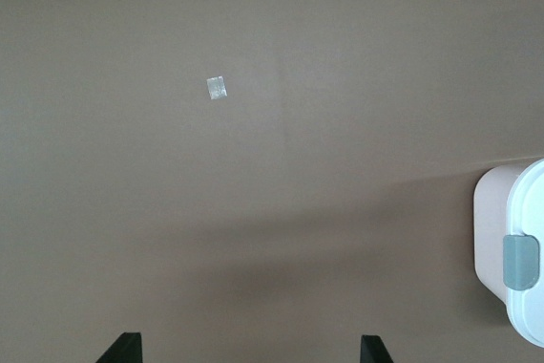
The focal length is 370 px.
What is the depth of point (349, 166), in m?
0.553
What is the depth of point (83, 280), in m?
0.585
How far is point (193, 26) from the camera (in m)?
0.519
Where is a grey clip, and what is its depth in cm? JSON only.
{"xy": [522, 248], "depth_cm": 41.7}
